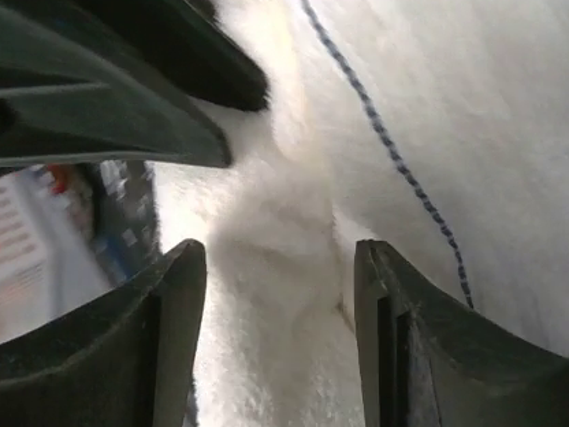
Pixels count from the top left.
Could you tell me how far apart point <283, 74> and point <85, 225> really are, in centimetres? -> 35.2
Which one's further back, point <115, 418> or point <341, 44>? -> point <341, 44>
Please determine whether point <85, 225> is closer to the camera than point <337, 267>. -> nope
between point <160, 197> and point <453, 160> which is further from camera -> point <160, 197>
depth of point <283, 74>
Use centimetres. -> 16.0
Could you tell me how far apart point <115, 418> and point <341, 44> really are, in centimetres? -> 10.1
